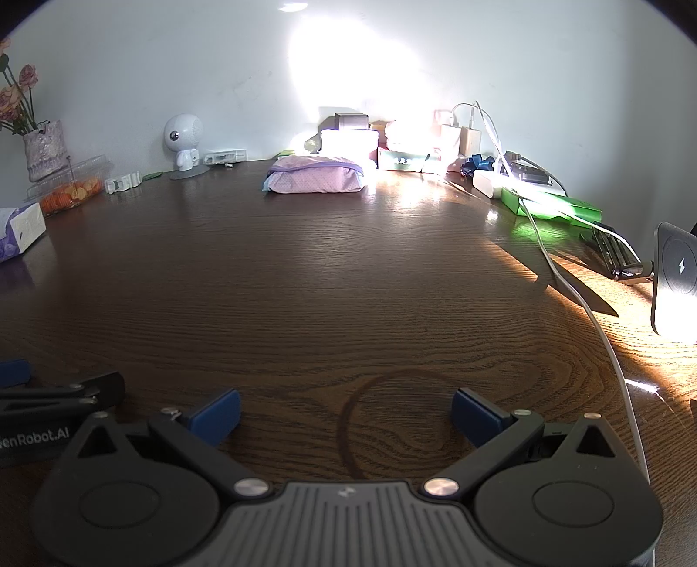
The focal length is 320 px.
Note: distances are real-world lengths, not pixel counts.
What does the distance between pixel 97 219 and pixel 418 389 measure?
0.551 m

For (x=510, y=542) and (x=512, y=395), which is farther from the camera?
(x=512, y=395)

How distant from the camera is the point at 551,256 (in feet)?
0.952

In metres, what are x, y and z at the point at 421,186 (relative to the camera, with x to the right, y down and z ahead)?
(0.111, -0.193, 0.447)

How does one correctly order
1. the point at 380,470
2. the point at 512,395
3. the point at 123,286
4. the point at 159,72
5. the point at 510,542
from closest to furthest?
the point at 510,542 → the point at 380,470 → the point at 512,395 → the point at 123,286 → the point at 159,72

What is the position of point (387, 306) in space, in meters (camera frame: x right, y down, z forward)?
(0.028, -0.007, 0.221)

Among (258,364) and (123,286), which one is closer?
(258,364)

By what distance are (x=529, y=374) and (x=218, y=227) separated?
329 mm

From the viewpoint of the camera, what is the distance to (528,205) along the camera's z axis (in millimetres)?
358

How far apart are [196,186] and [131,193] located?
173mm

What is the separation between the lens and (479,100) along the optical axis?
1.644ft

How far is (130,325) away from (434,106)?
24.63 inches

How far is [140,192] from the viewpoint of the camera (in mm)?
501

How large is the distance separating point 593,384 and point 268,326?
216mm

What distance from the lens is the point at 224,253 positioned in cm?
28.3

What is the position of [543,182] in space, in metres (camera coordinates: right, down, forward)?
(0.318, -0.217, 0.422)

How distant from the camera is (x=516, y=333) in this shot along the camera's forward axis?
7.87 inches

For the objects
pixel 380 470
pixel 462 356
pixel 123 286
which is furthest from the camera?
pixel 123 286

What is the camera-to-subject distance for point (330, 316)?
0.213 meters

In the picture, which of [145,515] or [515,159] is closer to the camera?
[145,515]

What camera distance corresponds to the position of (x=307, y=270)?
0.843ft

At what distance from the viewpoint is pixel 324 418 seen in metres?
0.153

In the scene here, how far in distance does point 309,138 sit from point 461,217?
1.323ft
